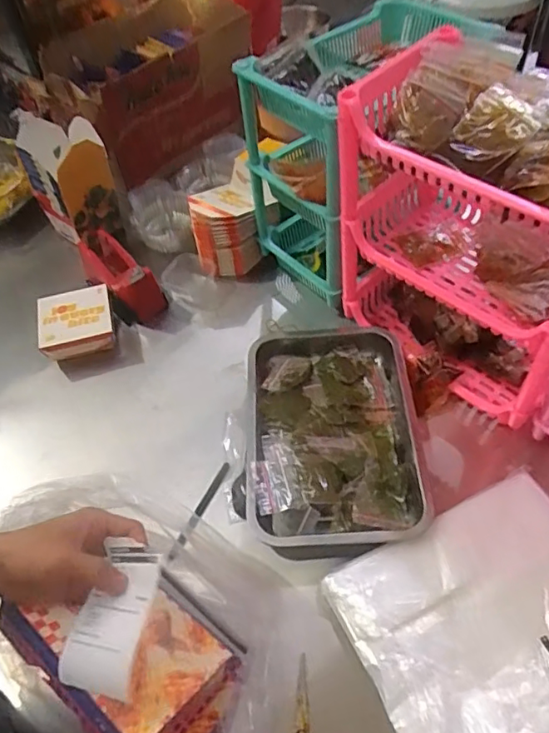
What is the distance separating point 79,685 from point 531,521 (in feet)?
1.581

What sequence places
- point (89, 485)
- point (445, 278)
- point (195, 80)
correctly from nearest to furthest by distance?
point (89, 485) < point (445, 278) < point (195, 80)

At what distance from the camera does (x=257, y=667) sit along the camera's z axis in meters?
0.503

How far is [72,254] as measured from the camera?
3.526 feet

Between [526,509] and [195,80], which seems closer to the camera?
[526,509]

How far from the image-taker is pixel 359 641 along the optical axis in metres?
0.573

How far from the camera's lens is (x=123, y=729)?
1.384ft

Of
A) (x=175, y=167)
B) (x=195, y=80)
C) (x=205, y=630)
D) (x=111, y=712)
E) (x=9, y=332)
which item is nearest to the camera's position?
(x=111, y=712)

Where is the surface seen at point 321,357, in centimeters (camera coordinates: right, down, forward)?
(6.9, -1.3, 82.0)

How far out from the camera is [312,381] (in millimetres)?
800

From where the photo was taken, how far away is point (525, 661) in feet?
1.780

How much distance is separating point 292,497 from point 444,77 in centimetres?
49.5

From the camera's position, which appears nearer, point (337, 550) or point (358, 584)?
point (358, 584)

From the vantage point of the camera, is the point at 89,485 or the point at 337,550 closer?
the point at 89,485

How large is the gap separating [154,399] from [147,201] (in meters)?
0.470

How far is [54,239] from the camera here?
1.062m

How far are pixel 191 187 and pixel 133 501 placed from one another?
706 mm

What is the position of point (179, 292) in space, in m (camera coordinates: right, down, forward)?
(-0.160, -0.124, 0.935)

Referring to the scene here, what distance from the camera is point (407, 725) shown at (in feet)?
1.724

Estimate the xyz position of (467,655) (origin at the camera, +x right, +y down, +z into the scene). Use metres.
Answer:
(0.194, 0.291, 0.561)

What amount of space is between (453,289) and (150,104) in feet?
2.210

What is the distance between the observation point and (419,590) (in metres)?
0.594

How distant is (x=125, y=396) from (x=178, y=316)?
17.0 cm
